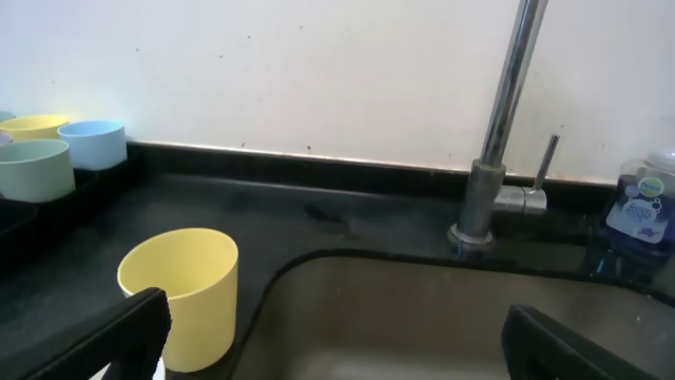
1. What's the depth of the surface at (226, 22) in this frame?
A) 0.449 metres B) 0.223 metres
A)
2. am i right that the surface at (558, 113) is further from camera than the surface at (283, 254)
A) Yes B) No
A)
3. From where this photo was taken, how far away is the surface at (601, 240)?
A) 0.215 metres B) 0.435 metres
B)
